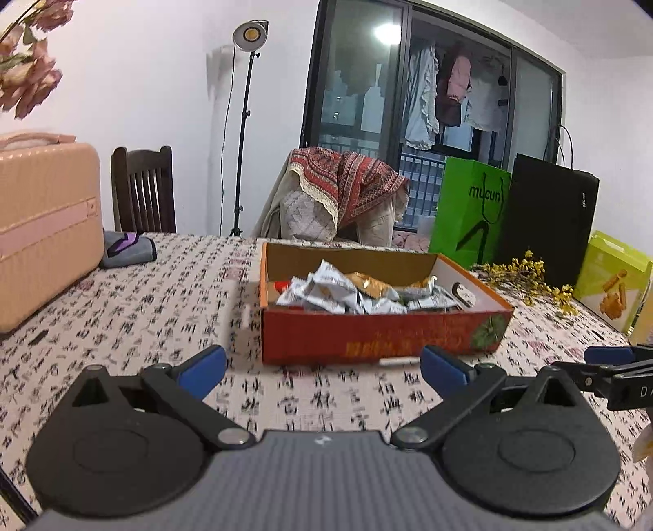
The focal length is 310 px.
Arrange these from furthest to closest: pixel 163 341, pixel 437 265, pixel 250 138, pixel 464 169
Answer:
pixel 250 138, pixel 464 169, pixel 437 265, pixel 163 341

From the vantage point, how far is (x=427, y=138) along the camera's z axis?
8.064 ft

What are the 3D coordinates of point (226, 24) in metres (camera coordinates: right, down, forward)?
(-0.607, -1.540, 1.357)

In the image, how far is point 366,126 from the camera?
2045 mm

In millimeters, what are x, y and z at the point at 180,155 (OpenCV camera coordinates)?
(-683, -555, 1265)

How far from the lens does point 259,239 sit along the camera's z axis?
745 mm

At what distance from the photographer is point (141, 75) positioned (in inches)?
28.47

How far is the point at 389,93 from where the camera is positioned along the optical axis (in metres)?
1.900

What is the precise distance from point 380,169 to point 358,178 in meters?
0.137

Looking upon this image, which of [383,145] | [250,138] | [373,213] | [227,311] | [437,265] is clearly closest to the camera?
[227,311]

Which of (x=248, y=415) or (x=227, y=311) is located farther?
(x=227, y=311)

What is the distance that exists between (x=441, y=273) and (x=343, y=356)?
0.302 m

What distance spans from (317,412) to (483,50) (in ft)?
10.978

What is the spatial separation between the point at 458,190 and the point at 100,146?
94.2cm

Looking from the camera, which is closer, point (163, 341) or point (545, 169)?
point (163, 341)

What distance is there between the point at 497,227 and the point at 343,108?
1.679 m

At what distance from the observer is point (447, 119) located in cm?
300.0

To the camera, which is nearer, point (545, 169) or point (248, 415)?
point (248, 415)

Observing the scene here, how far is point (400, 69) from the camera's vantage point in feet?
5.861

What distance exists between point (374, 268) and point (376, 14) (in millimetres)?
2199

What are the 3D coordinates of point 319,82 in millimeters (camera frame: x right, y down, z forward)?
(-29, -1289, 1790)

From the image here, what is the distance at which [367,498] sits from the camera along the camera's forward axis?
42 millimetres

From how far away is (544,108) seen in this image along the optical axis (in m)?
1.997
